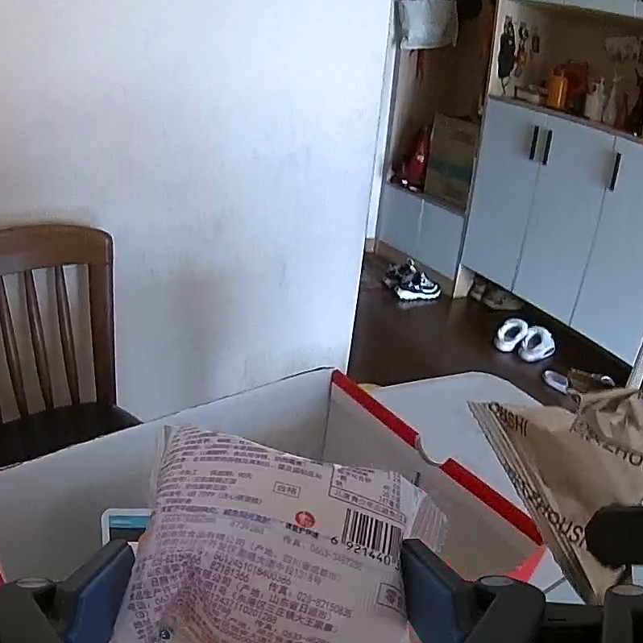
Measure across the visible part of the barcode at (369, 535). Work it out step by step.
Real span ≈ 1.5 cm
Edge pixels: (343, 525), (400, 547)
Span in pixels = sqrt((400 - 343)^2 + (547 - 525)^2) = 61 px
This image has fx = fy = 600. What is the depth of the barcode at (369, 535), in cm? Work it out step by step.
Distance from the camera = focal length * real span / span in pixels = 600 * 1.5 / 61 = 14.8 cm
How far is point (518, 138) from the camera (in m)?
2.144
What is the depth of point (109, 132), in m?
0.955
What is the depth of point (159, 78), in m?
0.940
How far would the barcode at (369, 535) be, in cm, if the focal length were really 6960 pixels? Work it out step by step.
Distance from the camera = focal length * real span / span in pixels = 6960 * 1.5 / 61 = 171.1 cm
